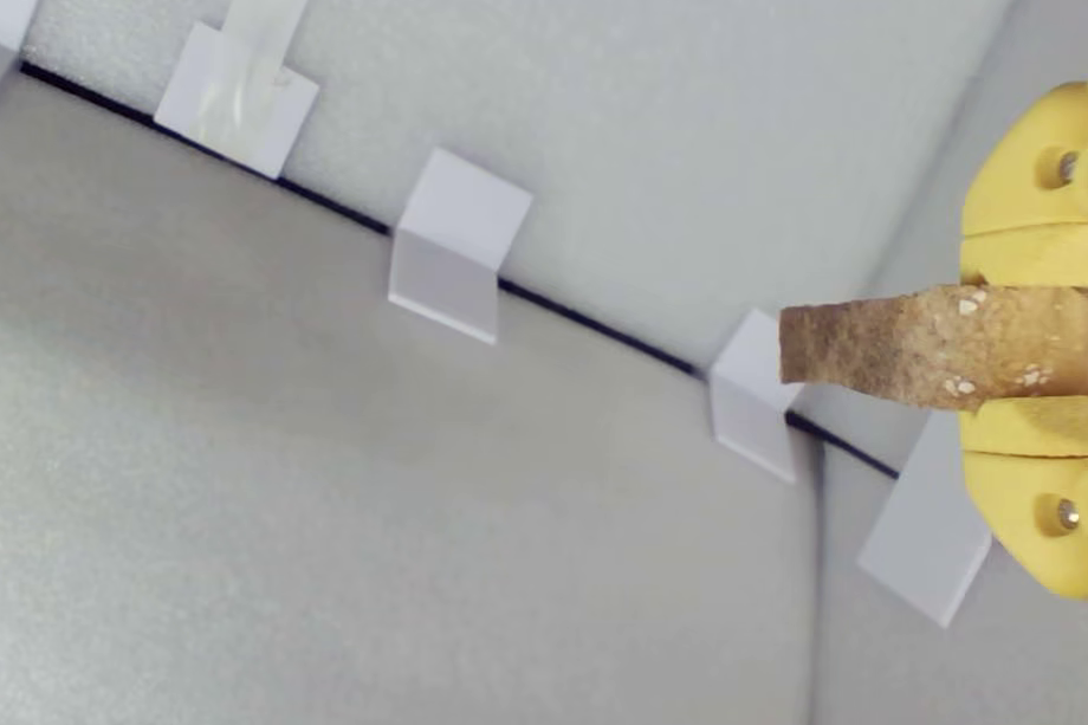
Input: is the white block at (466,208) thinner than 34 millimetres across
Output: no
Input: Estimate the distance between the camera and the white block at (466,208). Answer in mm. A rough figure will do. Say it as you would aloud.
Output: five hundred fifty-seven millimetres
